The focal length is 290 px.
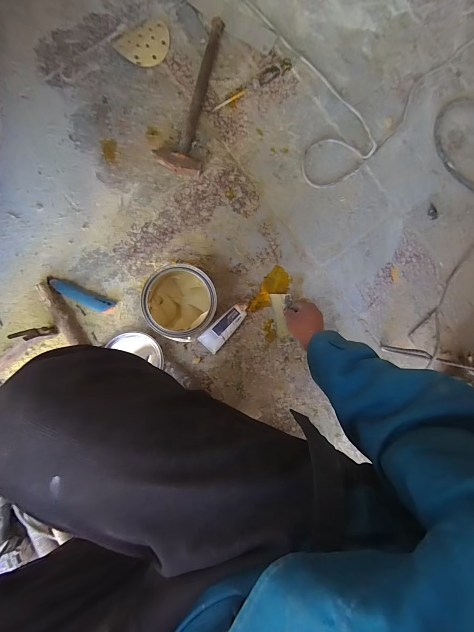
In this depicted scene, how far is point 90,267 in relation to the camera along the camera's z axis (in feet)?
2.367

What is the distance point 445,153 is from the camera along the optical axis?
837mm

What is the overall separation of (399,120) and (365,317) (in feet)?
1.871

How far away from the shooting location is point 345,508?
29.6cm

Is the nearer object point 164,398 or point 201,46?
point 164,398

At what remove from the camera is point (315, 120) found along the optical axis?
802 millimetres

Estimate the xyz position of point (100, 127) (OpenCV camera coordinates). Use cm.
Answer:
(-34.5, -47.8, 74.0)

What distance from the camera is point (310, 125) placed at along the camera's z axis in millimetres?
798

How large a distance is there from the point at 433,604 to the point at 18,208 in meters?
0.933

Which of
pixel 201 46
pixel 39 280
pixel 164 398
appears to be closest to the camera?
pixel 164 398

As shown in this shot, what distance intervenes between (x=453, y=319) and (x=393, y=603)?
2.855 feet

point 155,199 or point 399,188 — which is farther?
point 399,188

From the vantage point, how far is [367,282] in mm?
792

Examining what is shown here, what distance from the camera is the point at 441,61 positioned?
86.4cm

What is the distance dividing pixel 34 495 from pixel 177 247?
0.605m

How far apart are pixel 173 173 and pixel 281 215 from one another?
0.982ft

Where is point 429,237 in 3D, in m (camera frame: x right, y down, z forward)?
(0.540, -0.220, 0.821)

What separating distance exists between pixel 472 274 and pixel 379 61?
0.665 m

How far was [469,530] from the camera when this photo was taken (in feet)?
0.437

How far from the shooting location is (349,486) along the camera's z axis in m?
0.309

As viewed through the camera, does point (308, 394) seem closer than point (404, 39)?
Yes

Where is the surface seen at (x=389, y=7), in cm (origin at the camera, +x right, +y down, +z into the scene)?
(44.4, -90.1, 85.3)

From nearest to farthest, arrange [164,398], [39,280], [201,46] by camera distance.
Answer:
[164,398] → [39,280] → [201,46]
